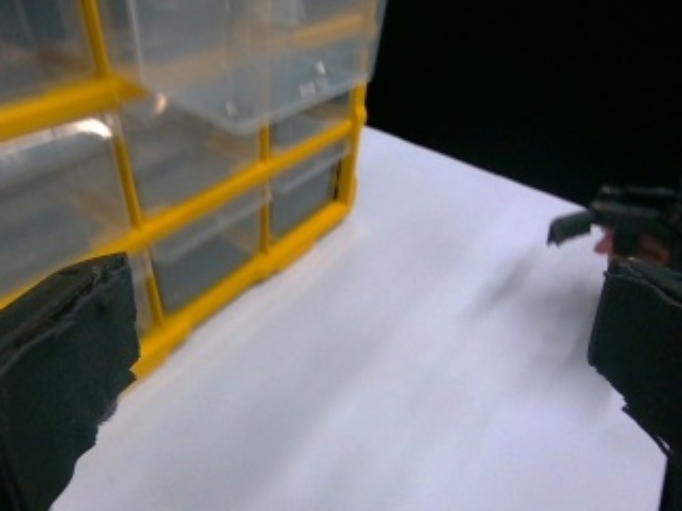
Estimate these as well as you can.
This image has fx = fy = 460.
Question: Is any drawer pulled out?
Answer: Yes, an upper one.

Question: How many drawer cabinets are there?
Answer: One.

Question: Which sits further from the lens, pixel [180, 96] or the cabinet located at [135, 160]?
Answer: the cabinet located at [135, 160]

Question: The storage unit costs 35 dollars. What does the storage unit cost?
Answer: The storage unit costs 35 dollars.

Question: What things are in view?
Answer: A yellow-framed unit with clear drawers, a white surface, dark gripper fingers, and a blurry dark object at the right.

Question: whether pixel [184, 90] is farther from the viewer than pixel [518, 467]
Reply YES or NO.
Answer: NO

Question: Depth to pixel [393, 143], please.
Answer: 68.8 cm

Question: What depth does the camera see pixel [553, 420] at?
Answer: 36.1 cm

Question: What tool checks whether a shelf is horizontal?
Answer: A spirit level.

